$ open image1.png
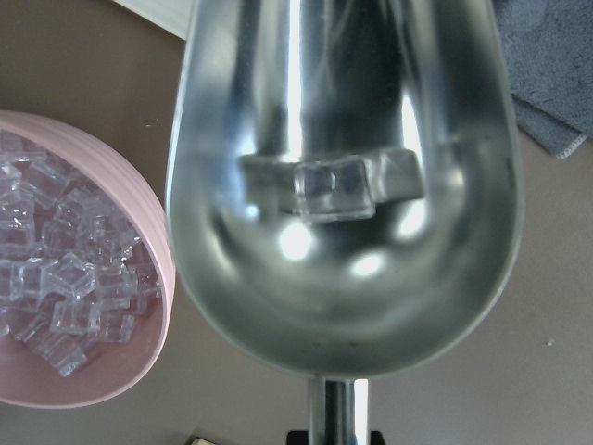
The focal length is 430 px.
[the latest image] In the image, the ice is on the left.
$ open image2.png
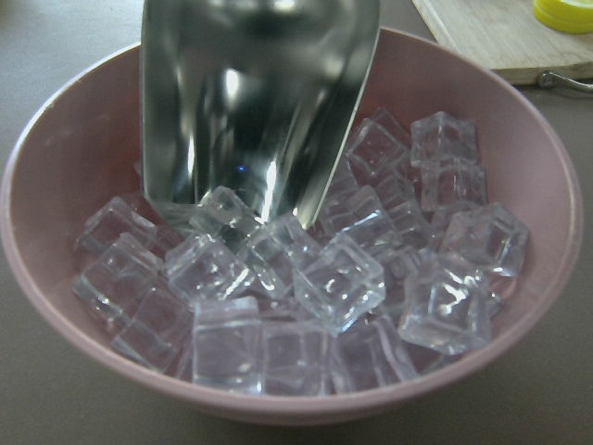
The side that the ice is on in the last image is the right.
